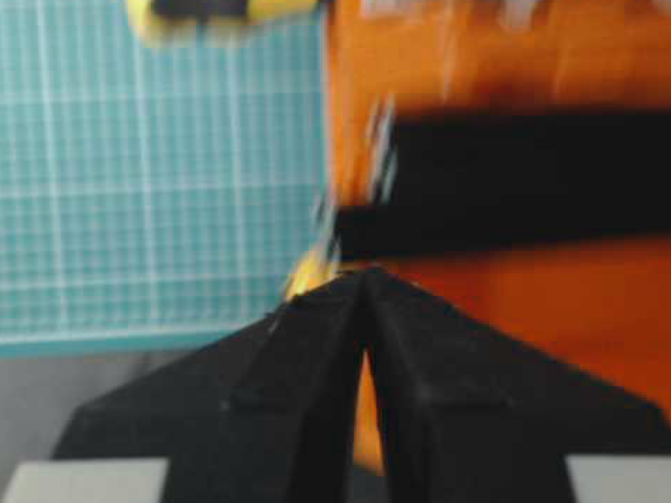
* **the spot at pixel [271, 119] camera range:** 49 cm
* **the spot at pixel [653, 19] range from camera:** 21 cm
* **the spot at pixel [138, 443] distance from the spot at pixel [426, 323]:** 5 cm
* **depth to the spot at pixel [501, 489]:** 8 cm
* **the spot at pixel [138, 443] z-depth:** 8 cm
* **distant one of the spot at pixel [54, 213], the spot at pixel [426, 323]:** The spot at pixel [54, 213]
* **distance from camera to the spot at pixel [193, 269]:** 50 cm
* **3D distance between the spot at pixel [271, 119] and the spot at pixel [54, 213]:** 13 cm
